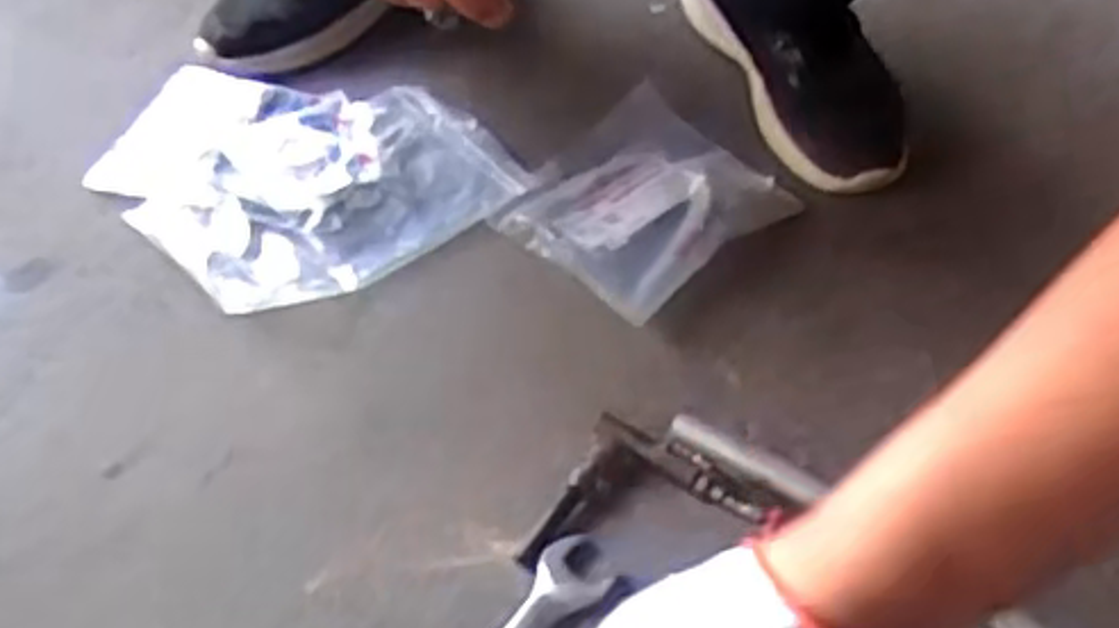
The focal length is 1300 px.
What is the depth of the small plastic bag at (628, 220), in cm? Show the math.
Edge pixels: (493, 225), (802, 208)
Physical span ≈ 21.5 cm
Span in the image = √((802 − 493)² + (225 − 208)²) = 309 px
Distance from the camera = focal length × physical span ÷ span in the image = 1300 × 21.5 ÷ 309 = 90.5 cm
